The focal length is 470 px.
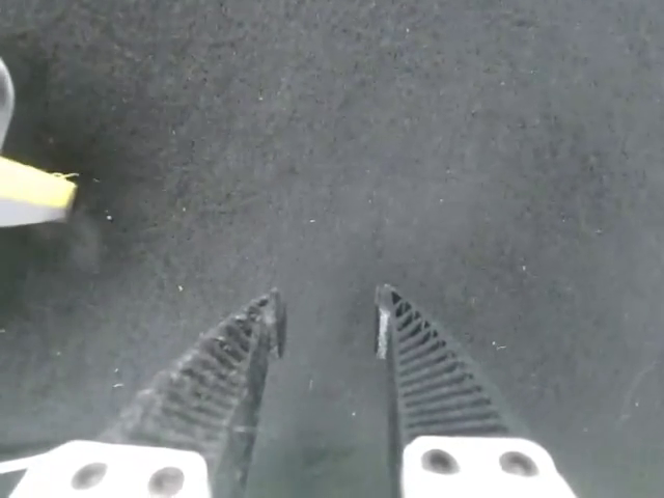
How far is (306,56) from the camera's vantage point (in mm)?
169

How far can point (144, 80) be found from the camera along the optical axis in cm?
16.0

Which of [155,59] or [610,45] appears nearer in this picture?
[155,59]

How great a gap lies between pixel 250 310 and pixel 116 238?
70 mm

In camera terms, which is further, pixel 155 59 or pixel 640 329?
pixel 640 329

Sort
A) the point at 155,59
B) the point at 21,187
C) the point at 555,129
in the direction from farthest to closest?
1. the point at 555,129
2. the point at 155,59
3. the point at 21,187

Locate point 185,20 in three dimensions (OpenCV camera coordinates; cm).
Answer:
(-4.9, -7.6, 16.2)

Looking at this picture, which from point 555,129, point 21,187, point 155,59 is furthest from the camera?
point 555,129

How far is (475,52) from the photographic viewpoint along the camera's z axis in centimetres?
18.0

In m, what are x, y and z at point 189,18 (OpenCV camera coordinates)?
(-0.047, -0.077, 0.162)

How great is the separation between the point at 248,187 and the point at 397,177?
56mm

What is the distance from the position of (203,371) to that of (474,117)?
13.9 cm

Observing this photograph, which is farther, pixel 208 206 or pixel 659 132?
pixel 659 132

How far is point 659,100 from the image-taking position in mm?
194

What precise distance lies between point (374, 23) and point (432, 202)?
6.9 centimetres

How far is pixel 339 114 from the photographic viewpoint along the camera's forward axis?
0.172 meters

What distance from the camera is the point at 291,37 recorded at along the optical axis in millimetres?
168

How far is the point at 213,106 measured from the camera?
0.165 m

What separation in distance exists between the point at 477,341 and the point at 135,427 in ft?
0.453

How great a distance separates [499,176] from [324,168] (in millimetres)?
69

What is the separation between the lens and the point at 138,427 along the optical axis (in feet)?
0.276

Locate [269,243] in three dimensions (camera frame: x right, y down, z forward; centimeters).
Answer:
(-2.1, 0.0, 17.0)

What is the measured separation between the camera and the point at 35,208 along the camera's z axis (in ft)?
0.448
